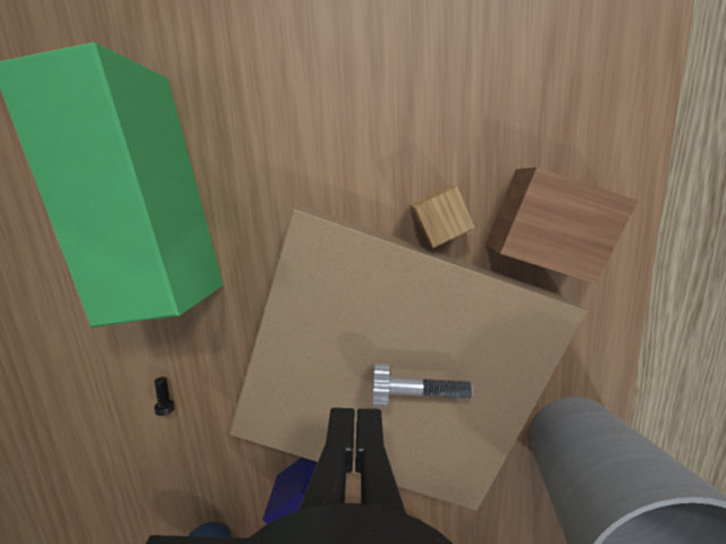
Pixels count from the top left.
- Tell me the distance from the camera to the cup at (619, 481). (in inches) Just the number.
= 6.6
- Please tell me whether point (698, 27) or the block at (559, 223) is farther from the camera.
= point (698, 27)
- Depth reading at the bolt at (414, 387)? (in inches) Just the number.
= 7.7
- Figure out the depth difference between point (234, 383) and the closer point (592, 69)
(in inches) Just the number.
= 2.3
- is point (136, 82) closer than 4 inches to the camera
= No
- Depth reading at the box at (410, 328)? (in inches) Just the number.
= 8.0
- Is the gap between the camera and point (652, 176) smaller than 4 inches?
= No
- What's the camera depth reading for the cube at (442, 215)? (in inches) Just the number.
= 7.4
